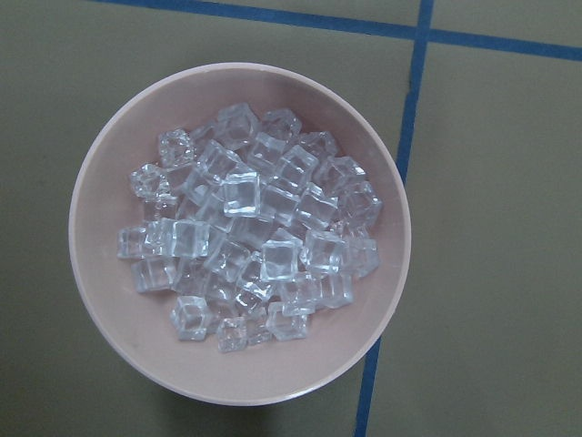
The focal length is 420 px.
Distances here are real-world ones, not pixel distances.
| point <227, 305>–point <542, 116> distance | 279mm |
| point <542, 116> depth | 325mm |
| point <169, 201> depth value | 298mm |
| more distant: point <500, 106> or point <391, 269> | point <500, 106> |
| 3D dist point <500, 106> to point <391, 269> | 169mm |
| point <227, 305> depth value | 298mm |
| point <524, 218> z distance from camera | 331mm |
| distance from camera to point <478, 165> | 330mm |
